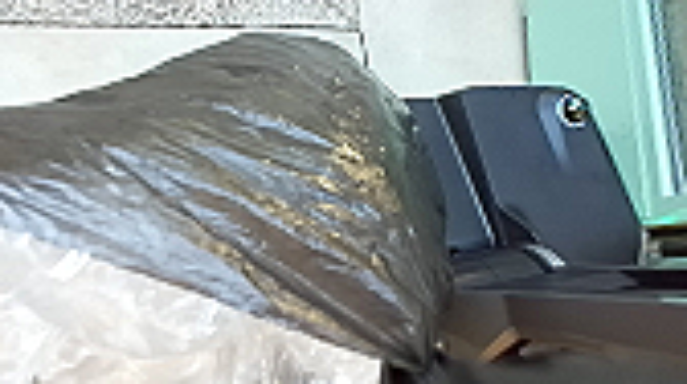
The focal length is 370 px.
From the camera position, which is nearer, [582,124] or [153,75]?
[153,75]

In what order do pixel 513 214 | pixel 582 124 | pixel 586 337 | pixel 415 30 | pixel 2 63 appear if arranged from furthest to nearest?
pixel 415 30, pixel 2 63, pixel 582 124, pixel 513 214, pixel 586 337

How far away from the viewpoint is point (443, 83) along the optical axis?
2.983 feet

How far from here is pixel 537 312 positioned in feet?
0.76

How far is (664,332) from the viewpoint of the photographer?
162mm

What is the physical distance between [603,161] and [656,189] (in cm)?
25.8

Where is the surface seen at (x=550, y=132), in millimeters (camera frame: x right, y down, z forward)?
(322, -92, 579)

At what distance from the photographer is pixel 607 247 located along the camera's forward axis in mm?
534

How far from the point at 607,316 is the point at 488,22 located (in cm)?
97.3

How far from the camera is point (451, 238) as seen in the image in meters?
0.51

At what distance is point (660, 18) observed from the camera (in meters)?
0.74

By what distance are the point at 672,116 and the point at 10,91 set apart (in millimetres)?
1258

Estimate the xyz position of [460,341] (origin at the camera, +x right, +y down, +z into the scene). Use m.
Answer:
(0.095, 0.122, 0.302)

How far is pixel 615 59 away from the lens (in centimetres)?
77.2

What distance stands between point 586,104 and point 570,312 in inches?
20.40

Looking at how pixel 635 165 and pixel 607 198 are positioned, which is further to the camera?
pixel 635 165

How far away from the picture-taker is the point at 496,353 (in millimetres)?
274

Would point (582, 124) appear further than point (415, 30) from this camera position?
No

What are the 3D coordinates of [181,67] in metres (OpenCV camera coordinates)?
(-0.094, -0.073, 0.217)

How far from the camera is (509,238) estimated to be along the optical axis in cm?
50.6

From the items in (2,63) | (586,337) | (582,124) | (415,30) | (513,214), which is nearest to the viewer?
(586,337)

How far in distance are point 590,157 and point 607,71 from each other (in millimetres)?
328

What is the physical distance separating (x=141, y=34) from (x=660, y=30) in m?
1.04
